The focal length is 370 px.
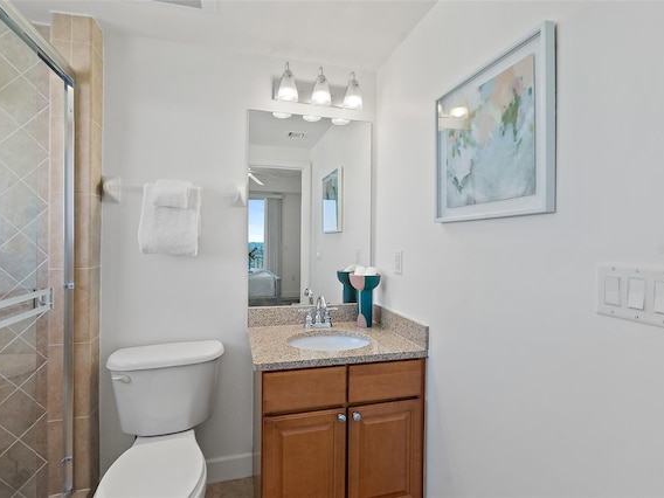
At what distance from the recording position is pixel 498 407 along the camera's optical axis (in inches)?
48.0

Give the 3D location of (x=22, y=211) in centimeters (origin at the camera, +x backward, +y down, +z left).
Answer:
(-149, -16, 126)

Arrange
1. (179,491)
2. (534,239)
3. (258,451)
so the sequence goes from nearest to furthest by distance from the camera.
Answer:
(534,239) → (179,491) → (258,451)

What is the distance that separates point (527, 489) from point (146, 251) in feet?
5.73

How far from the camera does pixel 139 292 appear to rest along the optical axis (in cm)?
185

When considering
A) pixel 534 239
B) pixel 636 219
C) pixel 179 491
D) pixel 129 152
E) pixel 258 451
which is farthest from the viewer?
pixel 129 152

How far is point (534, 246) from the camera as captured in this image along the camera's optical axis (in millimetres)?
1069

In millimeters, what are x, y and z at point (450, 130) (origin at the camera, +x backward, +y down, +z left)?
(-1444, -461, -460)

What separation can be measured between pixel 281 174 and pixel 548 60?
1379 mm

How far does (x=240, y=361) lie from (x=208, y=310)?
332 millimetres

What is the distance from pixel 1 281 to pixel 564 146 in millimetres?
1929

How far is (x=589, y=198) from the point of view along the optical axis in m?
0.91

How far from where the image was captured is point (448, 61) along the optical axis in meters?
1.49

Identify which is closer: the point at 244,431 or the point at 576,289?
the point at 576,289

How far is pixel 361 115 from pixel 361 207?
538mm

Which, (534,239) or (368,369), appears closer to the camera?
(534,239)

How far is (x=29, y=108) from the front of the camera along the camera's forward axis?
5.02ft

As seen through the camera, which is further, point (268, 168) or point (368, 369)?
point (268, 168)

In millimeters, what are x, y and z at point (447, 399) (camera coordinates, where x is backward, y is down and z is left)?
(-1486, 601, -459)

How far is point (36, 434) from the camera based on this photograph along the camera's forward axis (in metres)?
1.60

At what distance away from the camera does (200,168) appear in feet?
6.31

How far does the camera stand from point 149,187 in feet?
5.78

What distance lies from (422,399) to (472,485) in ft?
1.19
